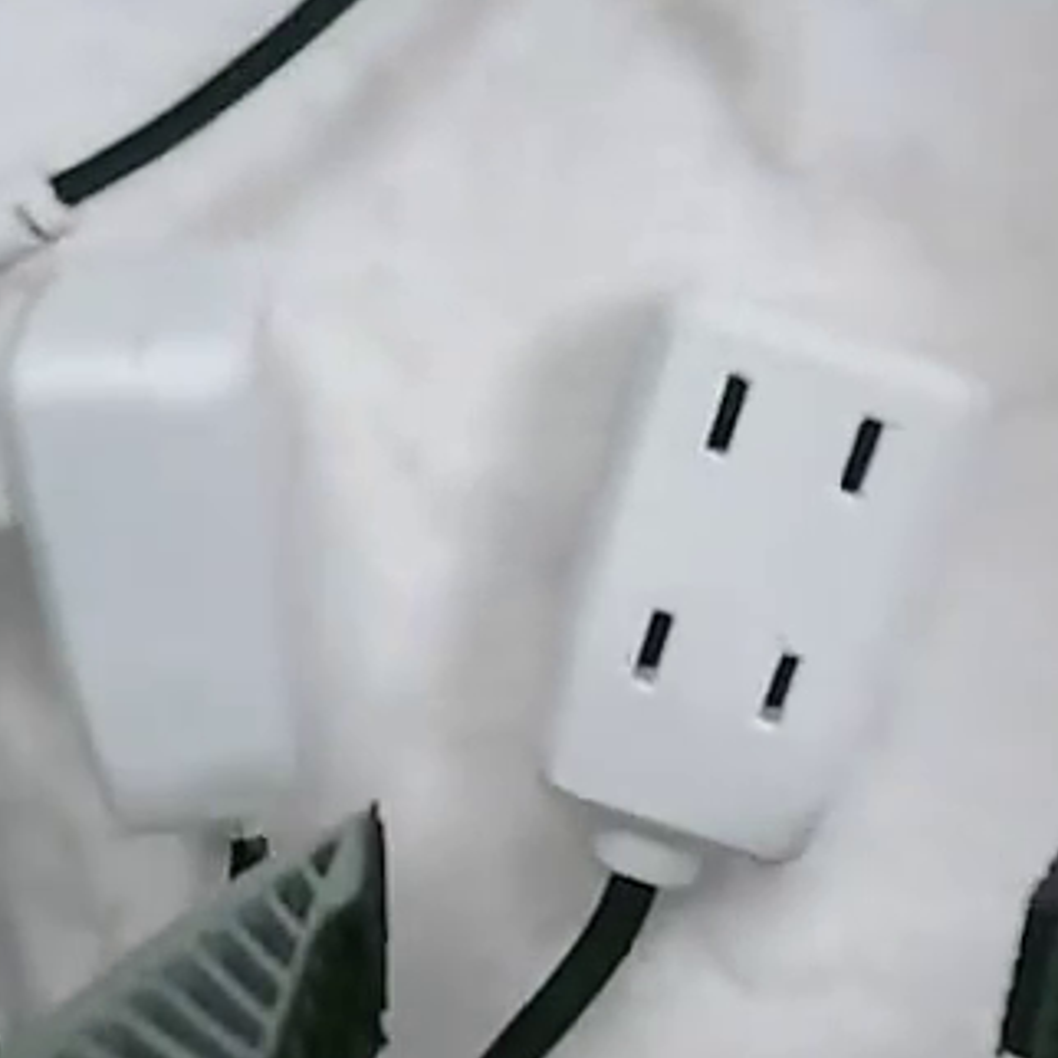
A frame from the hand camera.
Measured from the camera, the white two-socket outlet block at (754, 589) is 135mm away.
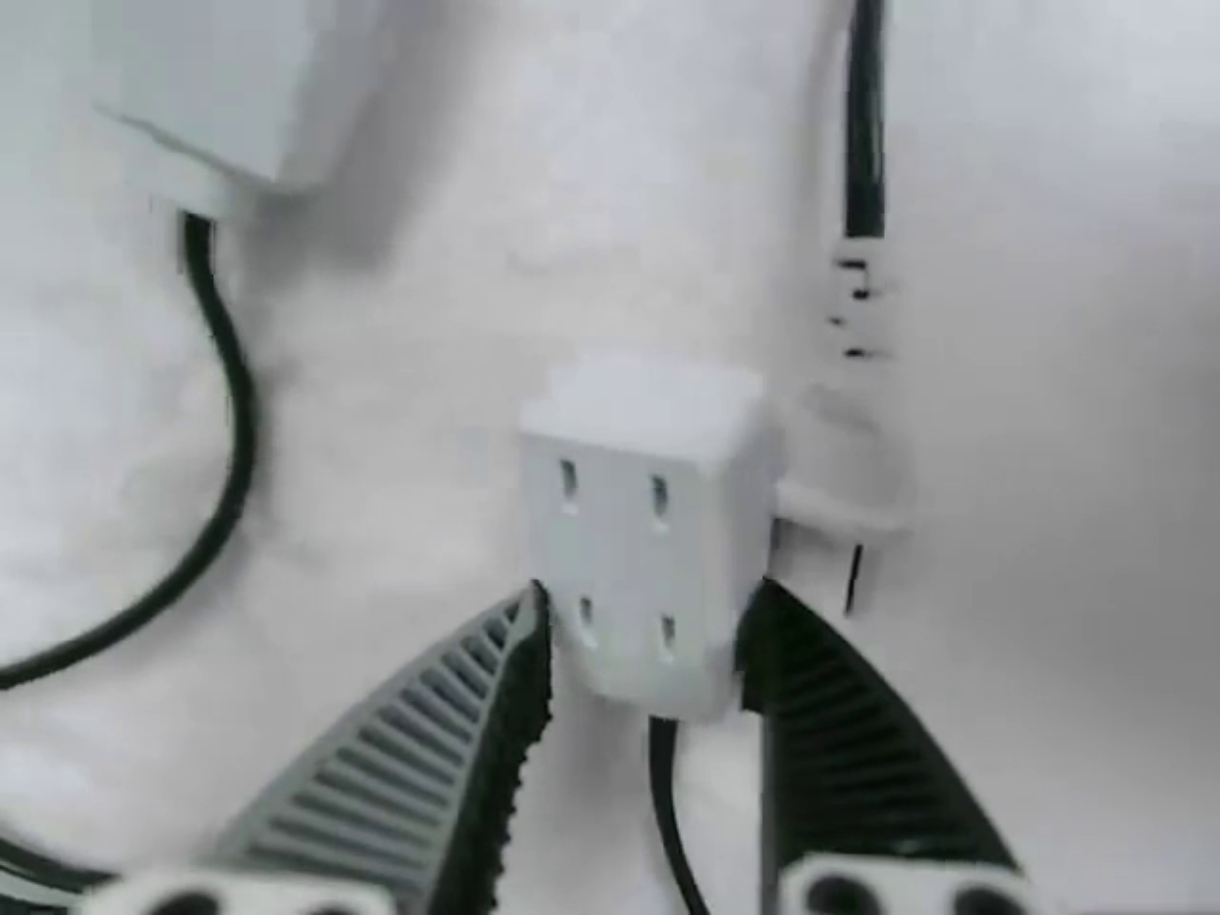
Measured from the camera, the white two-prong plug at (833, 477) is 120mm away.
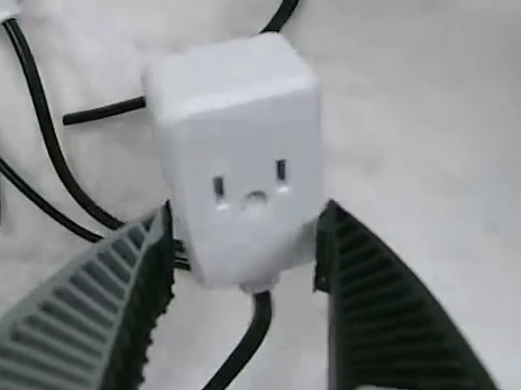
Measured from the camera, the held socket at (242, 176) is 117mm away.
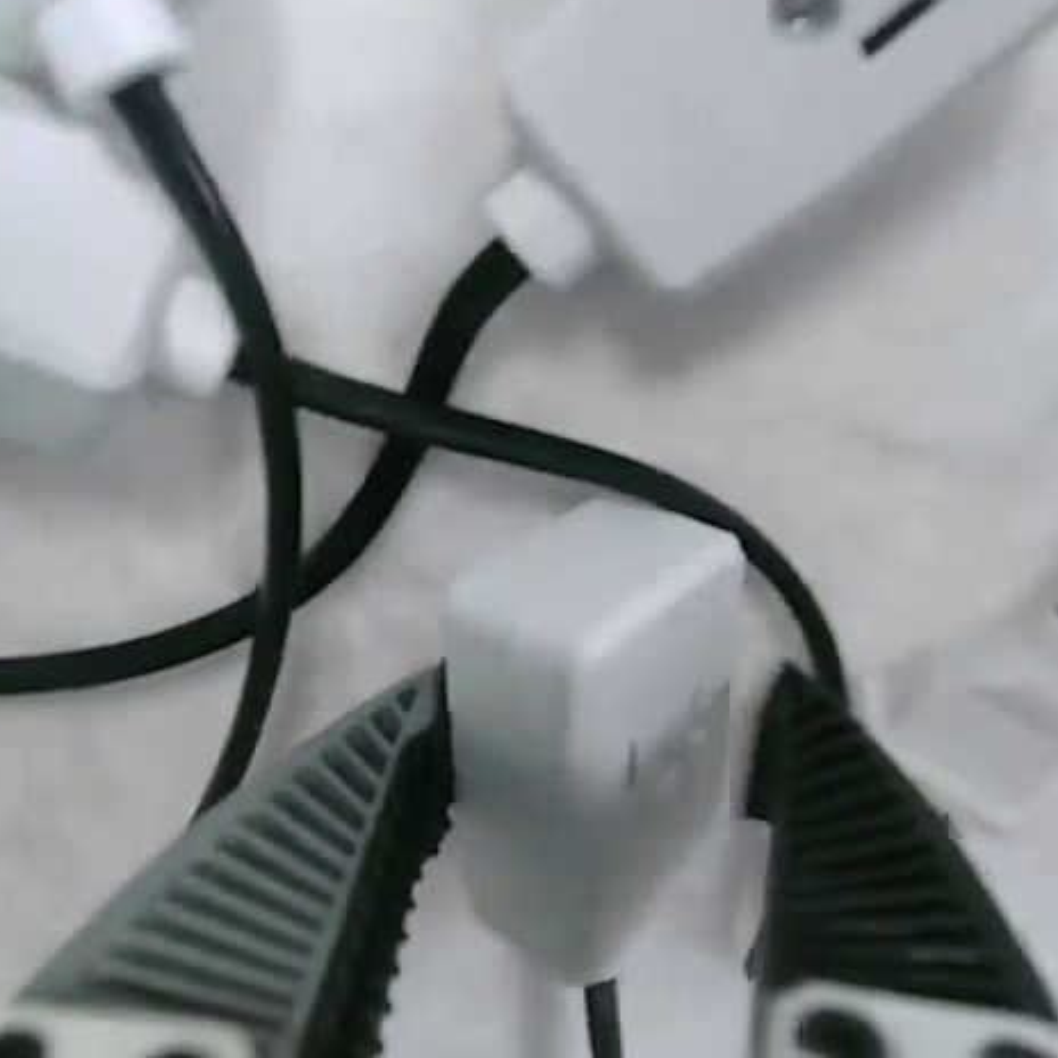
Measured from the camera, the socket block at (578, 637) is 96mm away.
